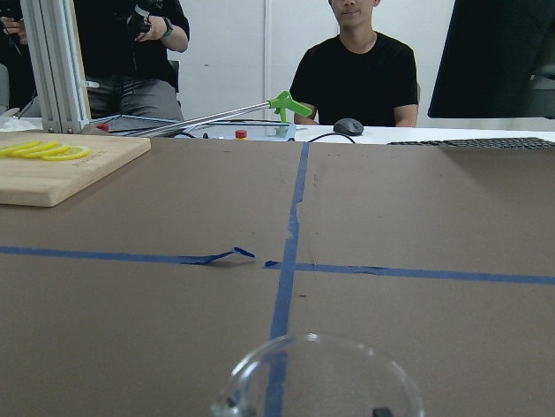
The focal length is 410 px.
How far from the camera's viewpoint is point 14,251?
320mm

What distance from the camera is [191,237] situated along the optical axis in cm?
34.7

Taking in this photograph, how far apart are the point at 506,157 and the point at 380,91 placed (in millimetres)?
1056

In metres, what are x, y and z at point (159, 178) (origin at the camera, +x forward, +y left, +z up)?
(0.491, 0.142, 0.037)

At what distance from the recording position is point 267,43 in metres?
2.415

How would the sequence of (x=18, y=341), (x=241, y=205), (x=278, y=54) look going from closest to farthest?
(x=18, y=341)
(x=241, y=205)
(x=278, y=54)

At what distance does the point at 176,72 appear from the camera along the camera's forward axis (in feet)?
6.069

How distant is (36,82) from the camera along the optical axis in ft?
2.108

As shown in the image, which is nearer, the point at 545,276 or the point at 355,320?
the point at 355,320

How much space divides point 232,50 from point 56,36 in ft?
6.433

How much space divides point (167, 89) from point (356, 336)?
5.195 ft

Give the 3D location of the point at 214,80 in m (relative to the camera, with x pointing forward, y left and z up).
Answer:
(2.526, 0.388, 0.790)

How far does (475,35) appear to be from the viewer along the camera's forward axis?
64.6 centimetres

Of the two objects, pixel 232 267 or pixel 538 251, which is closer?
pixel 232 267

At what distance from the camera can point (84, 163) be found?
18.93 inches

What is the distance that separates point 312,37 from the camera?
2.386m

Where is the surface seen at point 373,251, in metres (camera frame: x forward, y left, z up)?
(0.328, -0.077, -0.034)

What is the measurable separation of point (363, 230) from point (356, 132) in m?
0.884

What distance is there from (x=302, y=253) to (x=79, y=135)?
1.500 feet

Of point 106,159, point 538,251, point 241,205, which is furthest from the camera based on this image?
point 106,159

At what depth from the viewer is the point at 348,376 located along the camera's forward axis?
204 millimetres

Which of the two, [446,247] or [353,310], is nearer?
[353,310]

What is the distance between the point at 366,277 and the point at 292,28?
2.355 metres
